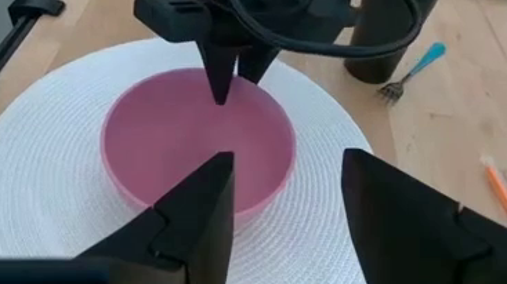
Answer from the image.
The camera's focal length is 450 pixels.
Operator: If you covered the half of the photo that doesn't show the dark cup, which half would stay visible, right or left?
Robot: Right.
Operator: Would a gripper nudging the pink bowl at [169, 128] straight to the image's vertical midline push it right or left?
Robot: Right.
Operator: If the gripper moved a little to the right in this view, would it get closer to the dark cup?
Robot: Yes.
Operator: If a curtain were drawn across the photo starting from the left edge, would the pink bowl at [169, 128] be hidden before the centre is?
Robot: Yes.
